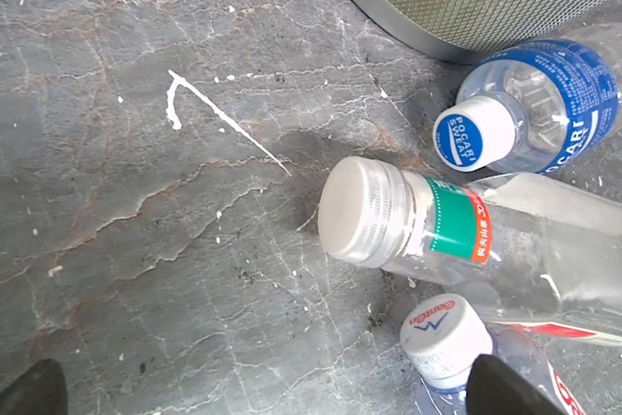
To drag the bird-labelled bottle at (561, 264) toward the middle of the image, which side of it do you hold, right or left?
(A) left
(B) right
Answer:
A
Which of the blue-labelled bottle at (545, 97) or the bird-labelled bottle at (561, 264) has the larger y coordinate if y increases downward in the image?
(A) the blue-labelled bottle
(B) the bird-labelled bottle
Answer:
B
